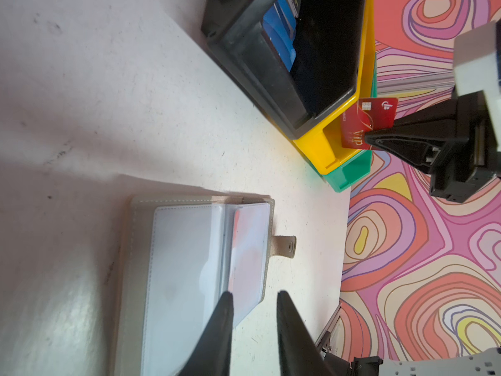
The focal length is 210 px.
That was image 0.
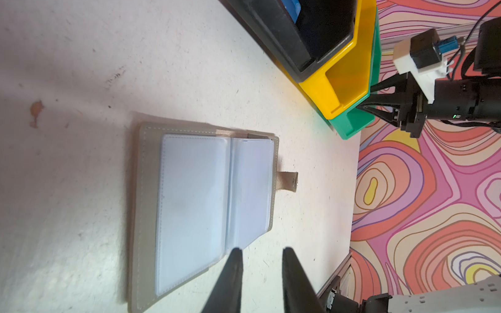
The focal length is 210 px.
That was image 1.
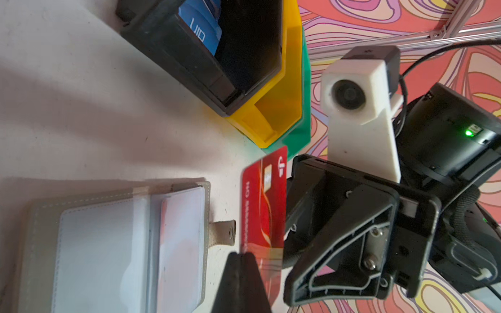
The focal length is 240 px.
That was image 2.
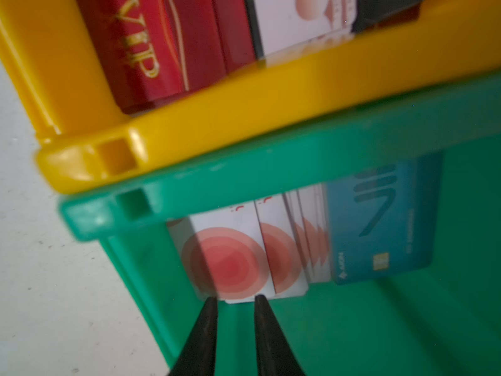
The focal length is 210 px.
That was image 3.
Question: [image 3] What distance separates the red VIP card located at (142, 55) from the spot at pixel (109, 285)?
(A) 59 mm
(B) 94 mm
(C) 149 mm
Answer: (C)

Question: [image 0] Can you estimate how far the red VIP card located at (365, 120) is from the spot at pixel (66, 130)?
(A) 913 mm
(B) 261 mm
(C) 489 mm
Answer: (B)

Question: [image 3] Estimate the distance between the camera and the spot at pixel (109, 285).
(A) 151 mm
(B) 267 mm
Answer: (A)

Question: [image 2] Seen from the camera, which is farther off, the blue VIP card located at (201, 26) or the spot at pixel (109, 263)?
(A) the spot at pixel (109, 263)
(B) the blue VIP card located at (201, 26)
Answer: (B)

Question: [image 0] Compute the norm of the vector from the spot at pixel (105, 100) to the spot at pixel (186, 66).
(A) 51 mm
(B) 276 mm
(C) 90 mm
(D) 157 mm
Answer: (A)

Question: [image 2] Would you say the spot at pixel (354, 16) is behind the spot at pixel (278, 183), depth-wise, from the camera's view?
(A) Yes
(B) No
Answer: (A)

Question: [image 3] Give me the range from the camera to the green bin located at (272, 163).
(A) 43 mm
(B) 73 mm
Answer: (A)

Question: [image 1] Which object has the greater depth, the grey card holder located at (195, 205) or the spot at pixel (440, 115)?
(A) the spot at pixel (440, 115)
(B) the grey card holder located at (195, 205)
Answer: (A)

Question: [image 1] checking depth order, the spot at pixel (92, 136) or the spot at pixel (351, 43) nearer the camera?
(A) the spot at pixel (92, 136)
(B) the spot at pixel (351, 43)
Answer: (A)

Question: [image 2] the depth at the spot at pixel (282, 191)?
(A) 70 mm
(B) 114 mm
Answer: (B)

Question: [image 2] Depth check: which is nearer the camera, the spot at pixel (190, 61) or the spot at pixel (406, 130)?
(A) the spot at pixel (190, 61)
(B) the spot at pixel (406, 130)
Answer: (A)

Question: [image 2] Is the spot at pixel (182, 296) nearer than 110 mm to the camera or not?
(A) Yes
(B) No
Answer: (B)

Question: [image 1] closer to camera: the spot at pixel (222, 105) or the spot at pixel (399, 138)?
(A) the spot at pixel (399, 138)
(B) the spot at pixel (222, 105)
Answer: (B)

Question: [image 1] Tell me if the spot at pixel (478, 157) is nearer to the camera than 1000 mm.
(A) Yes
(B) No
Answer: (A)

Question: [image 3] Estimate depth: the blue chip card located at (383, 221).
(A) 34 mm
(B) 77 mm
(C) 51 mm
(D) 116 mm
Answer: (D)

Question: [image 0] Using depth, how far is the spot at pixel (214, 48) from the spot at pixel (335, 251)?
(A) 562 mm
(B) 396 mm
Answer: (A)

